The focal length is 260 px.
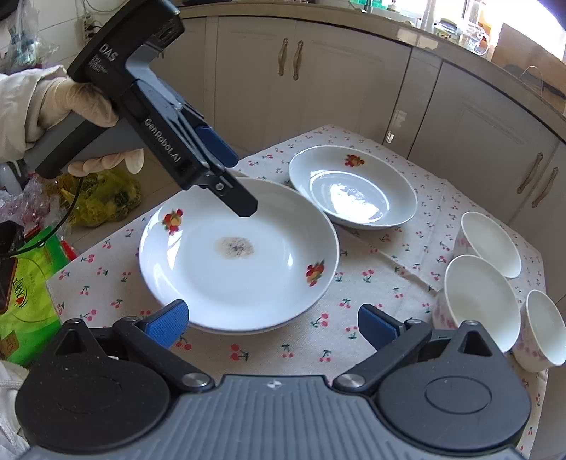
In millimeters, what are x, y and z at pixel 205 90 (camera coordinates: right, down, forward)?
(-305, -680, 1011)

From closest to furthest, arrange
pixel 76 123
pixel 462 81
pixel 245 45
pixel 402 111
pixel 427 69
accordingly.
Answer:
pixel 76 123, pixel 462 81, pixel 427 69, pixel 402 111, pixel 245 45

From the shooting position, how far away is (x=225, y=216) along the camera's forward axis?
275mm

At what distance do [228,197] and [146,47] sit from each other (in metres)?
0.142

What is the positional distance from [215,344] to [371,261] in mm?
183

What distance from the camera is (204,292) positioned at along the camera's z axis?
19.9 cm

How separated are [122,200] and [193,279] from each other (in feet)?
3.237

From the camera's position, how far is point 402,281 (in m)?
0.259

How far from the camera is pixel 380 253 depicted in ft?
0.910

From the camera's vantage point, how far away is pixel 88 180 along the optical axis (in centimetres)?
93.7

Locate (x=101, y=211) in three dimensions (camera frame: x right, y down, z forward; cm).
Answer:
(-71.6, -13.2, 92.1)

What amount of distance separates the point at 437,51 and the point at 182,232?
665 mm

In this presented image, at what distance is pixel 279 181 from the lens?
1.181ft

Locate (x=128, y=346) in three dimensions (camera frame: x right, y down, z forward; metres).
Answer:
(-0.046, 0.033, 0.070)

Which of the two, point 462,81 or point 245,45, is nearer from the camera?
point 462,81

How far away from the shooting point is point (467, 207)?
38.1cm

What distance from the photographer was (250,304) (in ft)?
0.653

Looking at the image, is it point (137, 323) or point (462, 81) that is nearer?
point (137, 323)

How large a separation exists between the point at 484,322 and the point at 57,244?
834 millimetres

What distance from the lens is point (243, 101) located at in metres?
0.929

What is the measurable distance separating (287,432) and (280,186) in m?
0.245

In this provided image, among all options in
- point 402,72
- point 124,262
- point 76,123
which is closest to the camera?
point 76,123

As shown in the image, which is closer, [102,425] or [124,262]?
[102,425]
